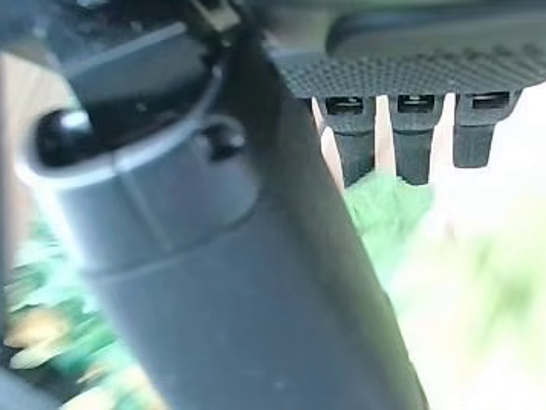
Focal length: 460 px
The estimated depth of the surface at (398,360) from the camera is 7 cm.
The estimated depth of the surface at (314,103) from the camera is 12 cm.
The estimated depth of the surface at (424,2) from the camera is 5 cm.
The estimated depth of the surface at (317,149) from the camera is 7 cm.
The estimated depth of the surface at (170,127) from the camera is 5 cm.
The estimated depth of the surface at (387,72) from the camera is 7 cm.
